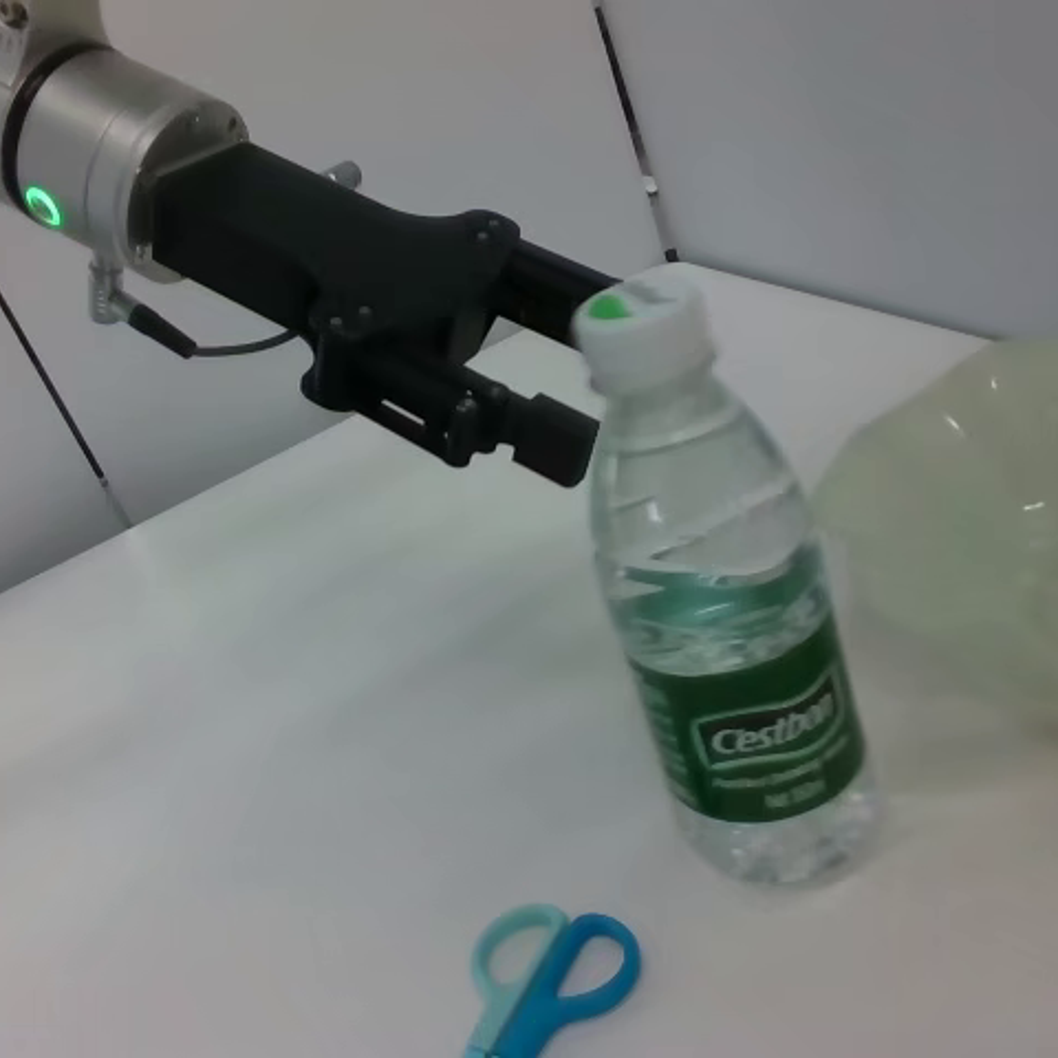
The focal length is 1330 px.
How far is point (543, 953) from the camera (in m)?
0.398
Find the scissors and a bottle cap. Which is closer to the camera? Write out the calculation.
Scissors: pixel (525, 1008), depth ≈ 38.0 cm
Bottle cap: pixel (642, 331), depth ≈ 32.0 cm
Comparison: 32.0 < 38.0
Closer: bottle cap
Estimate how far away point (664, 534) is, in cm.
34.6
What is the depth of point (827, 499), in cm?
45.5
